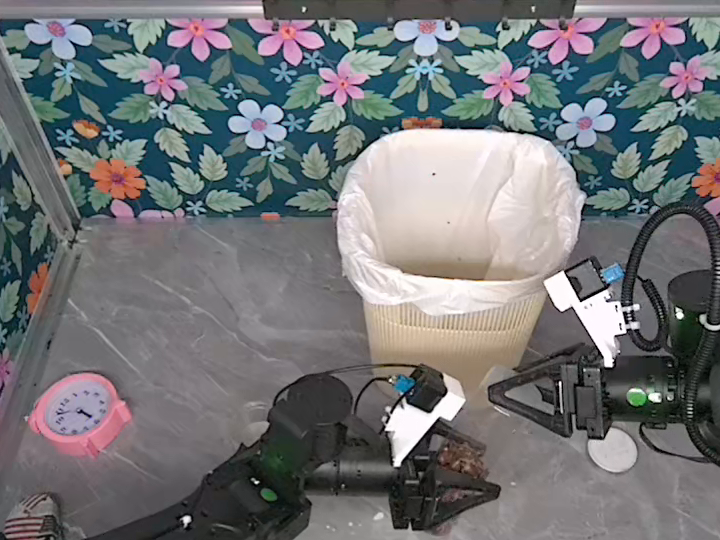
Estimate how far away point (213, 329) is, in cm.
109.2
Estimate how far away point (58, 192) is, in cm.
119.0
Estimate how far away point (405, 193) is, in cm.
95.5
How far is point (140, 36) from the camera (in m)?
0.999
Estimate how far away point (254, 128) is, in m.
1.116
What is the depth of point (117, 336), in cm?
108.8
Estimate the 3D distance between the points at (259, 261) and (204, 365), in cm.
20.7
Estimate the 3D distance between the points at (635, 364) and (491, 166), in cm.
38.1
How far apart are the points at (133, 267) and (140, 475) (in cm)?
37.0
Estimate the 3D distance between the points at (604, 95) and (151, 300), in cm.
75.3
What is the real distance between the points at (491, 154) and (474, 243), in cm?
14.0
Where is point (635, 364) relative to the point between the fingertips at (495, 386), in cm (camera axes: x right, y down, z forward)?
10.7, -2.6, -6.1
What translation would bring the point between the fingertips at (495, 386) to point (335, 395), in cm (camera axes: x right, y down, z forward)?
-14.5, 0.2, -4.1
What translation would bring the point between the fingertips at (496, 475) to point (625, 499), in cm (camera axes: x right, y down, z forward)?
19.7, 8.5, 21.5
